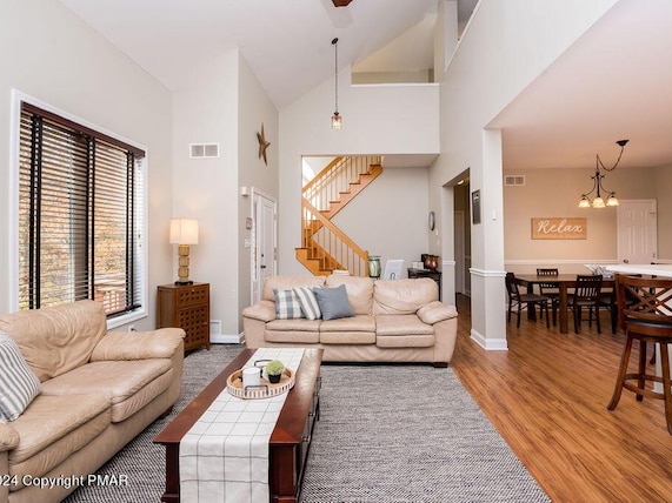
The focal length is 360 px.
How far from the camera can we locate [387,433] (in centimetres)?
243

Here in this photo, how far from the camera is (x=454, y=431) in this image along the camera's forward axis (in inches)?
95.8

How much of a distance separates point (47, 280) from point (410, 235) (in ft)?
21.4

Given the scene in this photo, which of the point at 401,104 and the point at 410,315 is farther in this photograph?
the point at 401,104

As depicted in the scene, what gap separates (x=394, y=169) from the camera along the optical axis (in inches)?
320

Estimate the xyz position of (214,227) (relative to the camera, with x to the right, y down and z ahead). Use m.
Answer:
(-1.58, -0.32, 4.81)

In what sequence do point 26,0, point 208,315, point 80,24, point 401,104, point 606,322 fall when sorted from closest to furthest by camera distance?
point 26,0 → point 80,24 → point 208,315 → point 606,322 → point 401,104

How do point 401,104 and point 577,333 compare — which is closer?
point 577,333

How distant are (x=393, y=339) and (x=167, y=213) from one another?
10.8 feet

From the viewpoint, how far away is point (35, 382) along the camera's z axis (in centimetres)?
203

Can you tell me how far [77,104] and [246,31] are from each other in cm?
223

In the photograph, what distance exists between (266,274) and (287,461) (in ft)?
15.5

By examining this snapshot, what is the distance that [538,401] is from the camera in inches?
114

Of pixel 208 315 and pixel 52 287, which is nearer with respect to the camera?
pixel 52 287

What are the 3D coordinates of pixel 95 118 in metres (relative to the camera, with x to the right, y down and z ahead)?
(-2.30, -1.29, 3.56)

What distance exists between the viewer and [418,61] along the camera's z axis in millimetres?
8916

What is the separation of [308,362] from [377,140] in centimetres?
511

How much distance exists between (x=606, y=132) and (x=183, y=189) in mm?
5621

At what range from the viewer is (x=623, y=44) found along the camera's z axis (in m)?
2.57

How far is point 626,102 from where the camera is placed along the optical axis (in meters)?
3.62

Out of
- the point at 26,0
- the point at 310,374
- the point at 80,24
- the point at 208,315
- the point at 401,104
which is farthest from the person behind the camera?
the point at 401,104

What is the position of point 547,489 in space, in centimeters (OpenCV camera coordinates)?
(111, 125, 185)

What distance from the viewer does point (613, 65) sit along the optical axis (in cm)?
287
